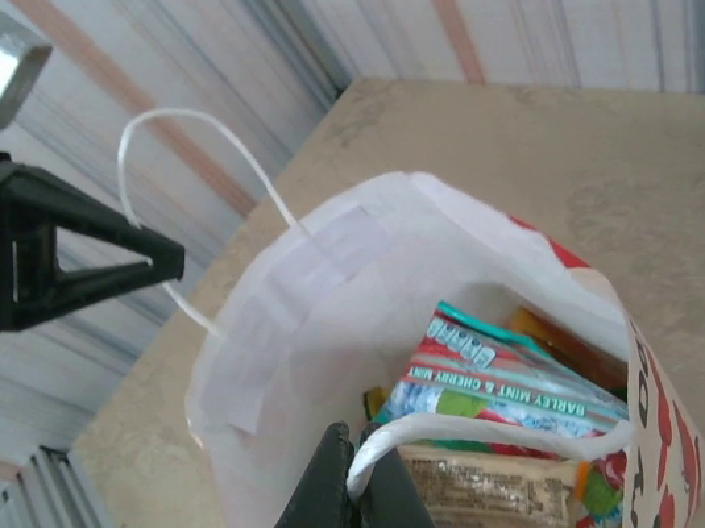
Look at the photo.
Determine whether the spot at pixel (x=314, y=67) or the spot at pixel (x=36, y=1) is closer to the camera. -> the spot at pixel (x=36, y=1)
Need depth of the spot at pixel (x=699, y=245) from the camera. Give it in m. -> about 0.423 m
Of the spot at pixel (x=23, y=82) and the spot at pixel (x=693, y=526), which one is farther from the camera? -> the spot at pixel (x=693, y=526)
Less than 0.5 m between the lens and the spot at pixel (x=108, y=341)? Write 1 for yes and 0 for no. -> 0
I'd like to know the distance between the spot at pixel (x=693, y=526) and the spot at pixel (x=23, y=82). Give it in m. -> about 0.437 m
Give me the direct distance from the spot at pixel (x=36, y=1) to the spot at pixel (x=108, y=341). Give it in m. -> about 0.457 m
